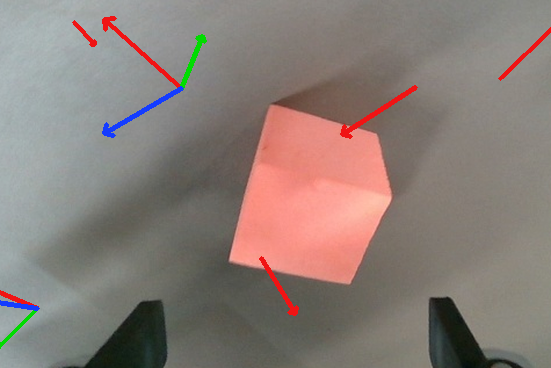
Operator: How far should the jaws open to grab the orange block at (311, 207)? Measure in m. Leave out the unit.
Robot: 0.057
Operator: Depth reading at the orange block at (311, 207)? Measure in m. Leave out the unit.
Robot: 0.183
